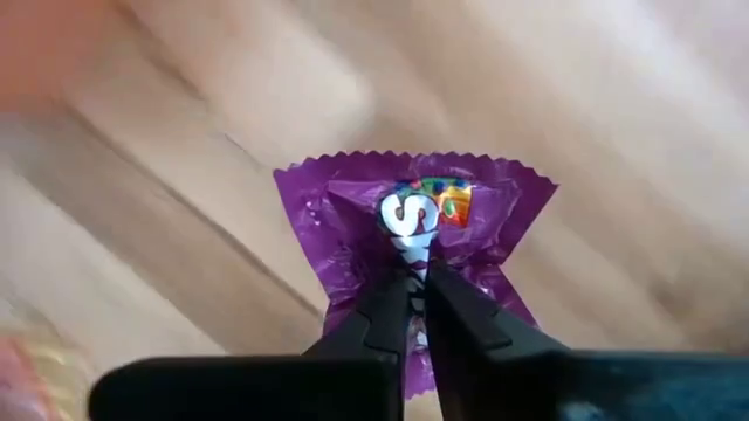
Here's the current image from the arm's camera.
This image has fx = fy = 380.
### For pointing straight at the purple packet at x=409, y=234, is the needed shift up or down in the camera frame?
Up.

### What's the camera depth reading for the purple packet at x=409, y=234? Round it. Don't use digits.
Four inches.

